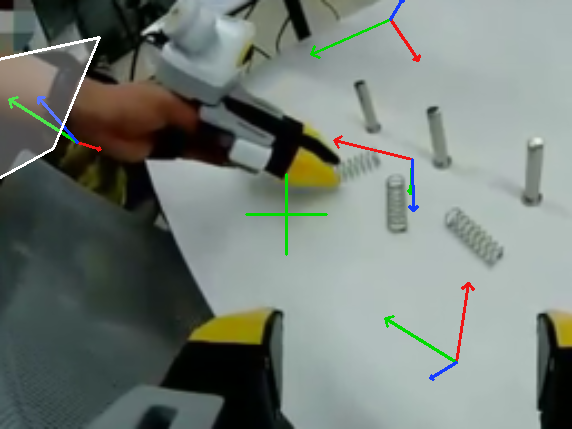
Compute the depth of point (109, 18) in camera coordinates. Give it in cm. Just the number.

499.4

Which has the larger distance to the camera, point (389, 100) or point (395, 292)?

point (389, 100)

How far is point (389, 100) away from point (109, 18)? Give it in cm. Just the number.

637.5

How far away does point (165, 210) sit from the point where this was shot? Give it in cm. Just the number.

43.3

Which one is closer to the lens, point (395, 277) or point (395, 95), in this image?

point (395, 277)

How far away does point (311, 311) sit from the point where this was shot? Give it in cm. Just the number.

25.8

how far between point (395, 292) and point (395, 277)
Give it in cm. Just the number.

1.2

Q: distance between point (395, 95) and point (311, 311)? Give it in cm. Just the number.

27.6

